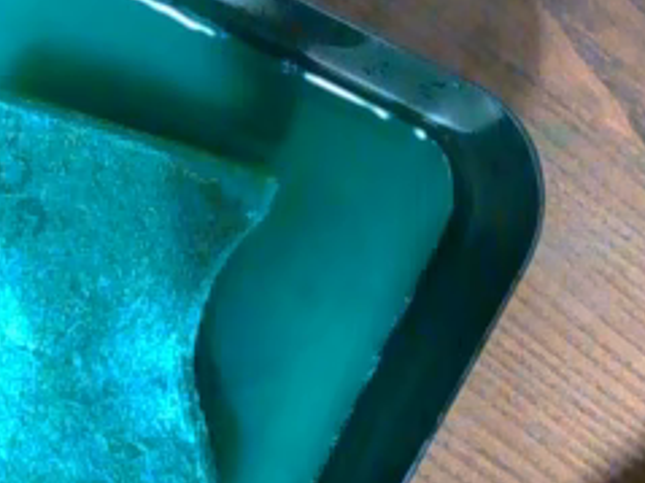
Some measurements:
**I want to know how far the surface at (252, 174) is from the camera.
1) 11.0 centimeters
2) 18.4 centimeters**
2)

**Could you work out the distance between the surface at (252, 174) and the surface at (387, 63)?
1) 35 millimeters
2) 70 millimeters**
1)

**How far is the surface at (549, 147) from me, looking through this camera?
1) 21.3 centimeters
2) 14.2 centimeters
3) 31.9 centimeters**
1)

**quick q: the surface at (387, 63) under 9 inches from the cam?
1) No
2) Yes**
2)

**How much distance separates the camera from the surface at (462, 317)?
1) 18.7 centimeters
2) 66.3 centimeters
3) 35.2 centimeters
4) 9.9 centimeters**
1)

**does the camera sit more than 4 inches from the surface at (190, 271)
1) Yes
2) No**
1)

